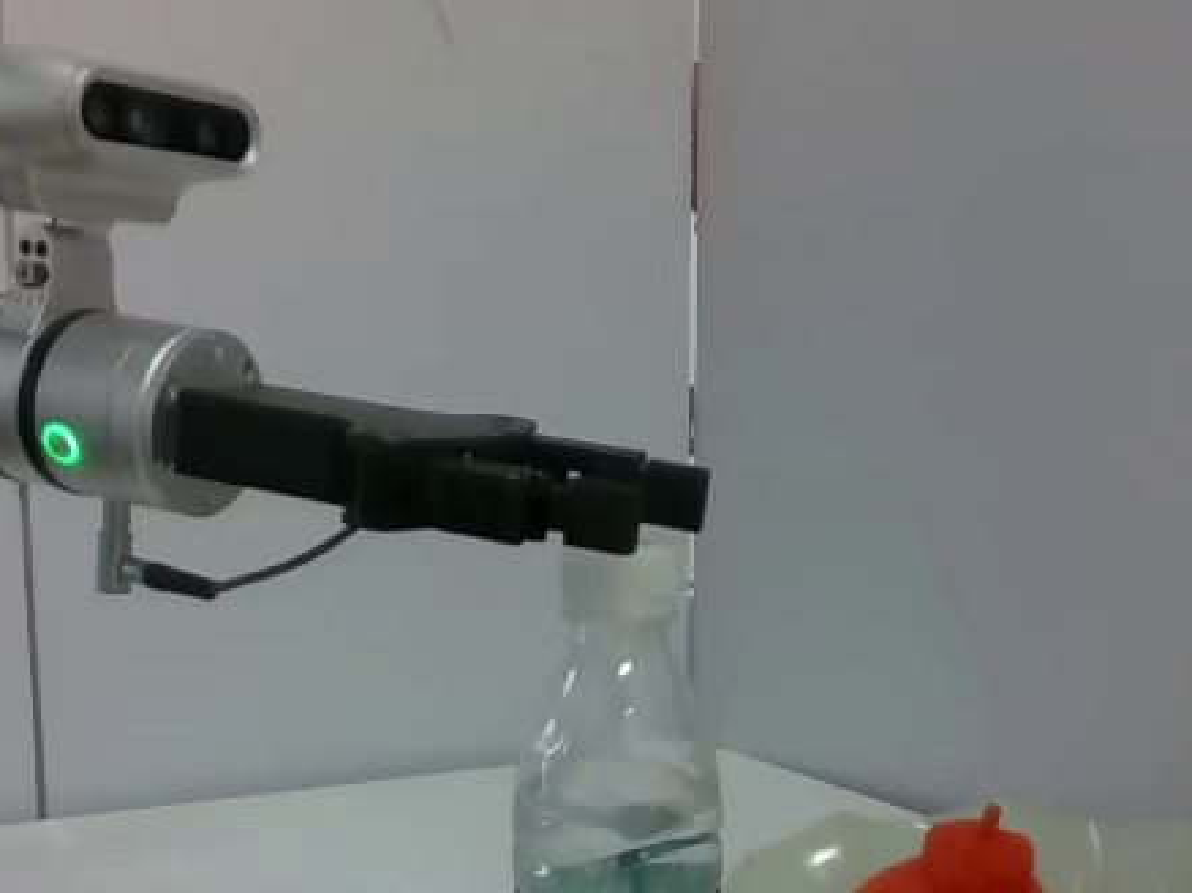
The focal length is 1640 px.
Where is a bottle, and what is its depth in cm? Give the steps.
Position in the image: (621, 858)
Opposite edges: (515, 864), (722, 864)
Span in pixels = 722 - 515 = 207 px
Real span ≈ 5.9 cm
Distance from the camera = focal length * real span / span in pixels = 1640 * 5.9 / 207 = 46.7 cm
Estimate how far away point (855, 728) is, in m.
0.941
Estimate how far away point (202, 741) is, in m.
0.927
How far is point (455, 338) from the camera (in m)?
0.958
